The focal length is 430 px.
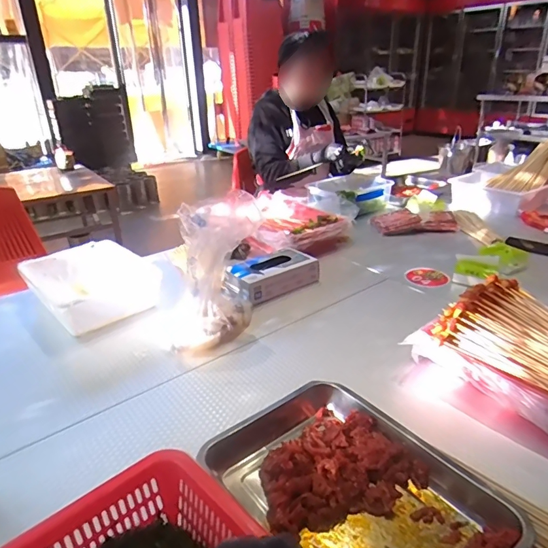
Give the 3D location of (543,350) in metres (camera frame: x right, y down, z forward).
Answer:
(0.447, 0.127, 0.721)

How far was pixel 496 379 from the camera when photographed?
671 millimetres

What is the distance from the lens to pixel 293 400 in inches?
28.00

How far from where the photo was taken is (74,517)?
0.449 metres

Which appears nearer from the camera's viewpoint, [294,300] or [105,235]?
[294,300]

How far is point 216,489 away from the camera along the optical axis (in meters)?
0.472

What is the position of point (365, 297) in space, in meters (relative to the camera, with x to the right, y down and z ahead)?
(0.219, 0.057, 1.041)

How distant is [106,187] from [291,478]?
2.477m

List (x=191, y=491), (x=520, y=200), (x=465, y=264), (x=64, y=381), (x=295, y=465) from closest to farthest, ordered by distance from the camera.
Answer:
(x=191, y=491), (x=295, y=465), (x=64, y=381), (x=465, y=264), (x=520, y=200)

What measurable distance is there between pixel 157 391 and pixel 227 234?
0.332 meters

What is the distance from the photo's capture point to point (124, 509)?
485 millimetres

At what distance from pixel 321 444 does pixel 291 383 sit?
0.157m

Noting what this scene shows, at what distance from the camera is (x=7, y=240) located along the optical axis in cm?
146.5

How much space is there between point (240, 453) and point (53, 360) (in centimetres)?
43.5

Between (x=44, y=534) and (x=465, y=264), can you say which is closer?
(x=44, y=534)

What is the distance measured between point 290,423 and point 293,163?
1.183m

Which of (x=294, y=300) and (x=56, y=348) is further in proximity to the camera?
(x=294, y=300)

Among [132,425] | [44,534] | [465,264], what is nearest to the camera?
[44,534]

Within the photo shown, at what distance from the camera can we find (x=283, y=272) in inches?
42.30

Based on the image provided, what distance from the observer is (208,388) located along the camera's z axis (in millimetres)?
777

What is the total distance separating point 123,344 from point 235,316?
241 mm

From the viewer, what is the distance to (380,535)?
0.527 meters

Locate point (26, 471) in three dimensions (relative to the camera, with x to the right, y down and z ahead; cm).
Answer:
(-35.2, 28.1, 61.6)
